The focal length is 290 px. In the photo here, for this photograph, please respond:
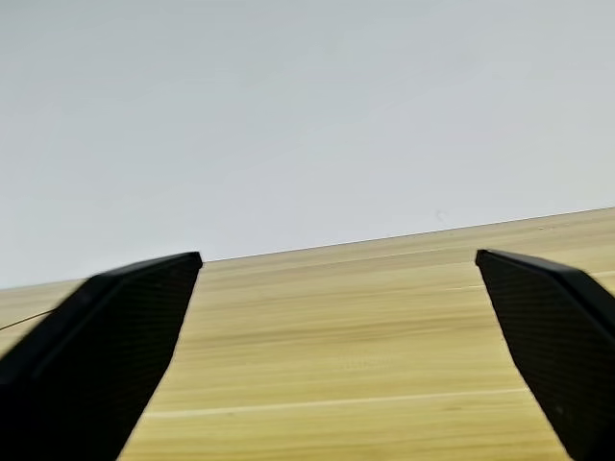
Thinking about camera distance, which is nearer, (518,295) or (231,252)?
(518,295)

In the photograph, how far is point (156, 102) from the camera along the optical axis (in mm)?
569

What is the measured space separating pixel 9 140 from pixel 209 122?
0.451 metres

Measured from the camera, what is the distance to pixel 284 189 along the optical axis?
0.597m

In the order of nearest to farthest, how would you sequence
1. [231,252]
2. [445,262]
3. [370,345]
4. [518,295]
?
[518,295] < [370,345] < [445,262] < [231,252]

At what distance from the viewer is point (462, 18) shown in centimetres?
49.4

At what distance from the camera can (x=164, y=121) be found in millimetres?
577

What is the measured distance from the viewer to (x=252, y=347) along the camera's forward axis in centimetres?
33.1

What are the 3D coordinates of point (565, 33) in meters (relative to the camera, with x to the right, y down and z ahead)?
(0.428, -0.364, 0.484)

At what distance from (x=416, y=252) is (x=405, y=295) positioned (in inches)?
6.94

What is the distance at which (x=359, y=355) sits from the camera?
0.279 metres

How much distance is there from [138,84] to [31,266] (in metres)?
0.530

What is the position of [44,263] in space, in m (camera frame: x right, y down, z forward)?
(-0.659, 0.043, 0.707)

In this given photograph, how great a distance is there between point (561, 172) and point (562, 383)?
25.58 inches

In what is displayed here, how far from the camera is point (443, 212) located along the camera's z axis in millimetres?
581

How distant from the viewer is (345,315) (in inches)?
14.07

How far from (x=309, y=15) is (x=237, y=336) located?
54.6cm

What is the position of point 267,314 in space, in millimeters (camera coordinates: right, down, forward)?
(-65, 94, 398)

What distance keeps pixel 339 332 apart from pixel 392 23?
527 millimetres

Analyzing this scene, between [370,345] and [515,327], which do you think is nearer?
[515,327]

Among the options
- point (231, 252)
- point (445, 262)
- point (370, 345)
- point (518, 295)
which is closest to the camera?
point (518, 295)

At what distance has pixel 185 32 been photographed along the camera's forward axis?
0.533m
